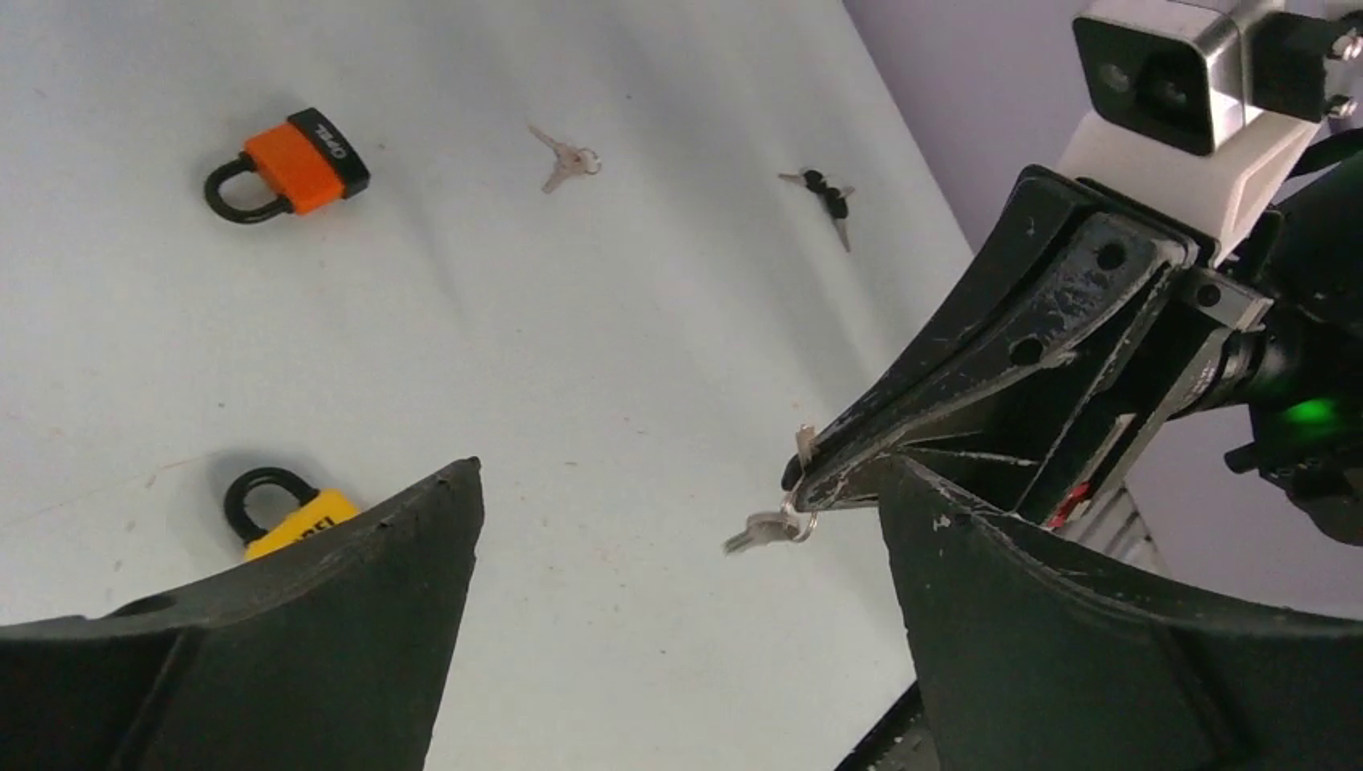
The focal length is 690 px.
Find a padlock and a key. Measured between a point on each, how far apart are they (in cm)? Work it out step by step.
Padlock: at (299, 156), depth: about 34.3 cm
Key: at (773, 529), depth: about 23.3 cm
Difference across the image: about 27.6 cm
Depth difference = 34.3 - 23.3 = 11.0 cm
Distance = sqrt(difference across the image^2 + depth difference^2) = sqrt(27.6^2 + 11.0^2) = 29.7 cm
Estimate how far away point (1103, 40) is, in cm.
18.5
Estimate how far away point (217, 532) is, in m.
0.29
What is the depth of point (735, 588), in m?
0.43
